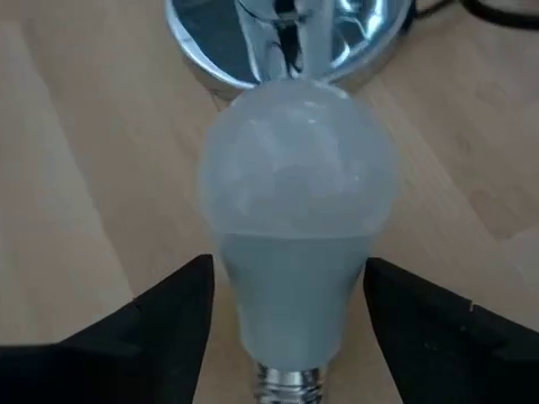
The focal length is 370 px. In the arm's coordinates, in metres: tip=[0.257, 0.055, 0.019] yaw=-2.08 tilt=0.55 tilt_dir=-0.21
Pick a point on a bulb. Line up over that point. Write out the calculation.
Bulb: pixel (297, 168)
Where the gripper would land: (290, 265)
Offset right in the picture ≈ 0.003 m
Offset up in the picture ≈ 0.025 m
Picture right, in the arm's axes = (cos(yaw), sin(yaw)) = (cos(-2.08), sin(-2.08)) = (-0.487, -0.873)
Picture up, in the arm's axes = (-sin(yaw), cos(yaw)) = (0.873, -0.487)
Move = offset right × picture right + offset up × picture up = 0.003 × (-0.487, -0.873) + 0.025 × (0.873, -0.487) = (0.020, -0.015) m
Goal = tip + move = (0.257, 0.055) + (0.020, -0.015) = (0.277, 0.040) m
Length of the move = √(0.020² + (-0.015)²) = 0.025 m
Already lined up (within 0.02 m)? 0.025 ≥ 0.02, so no
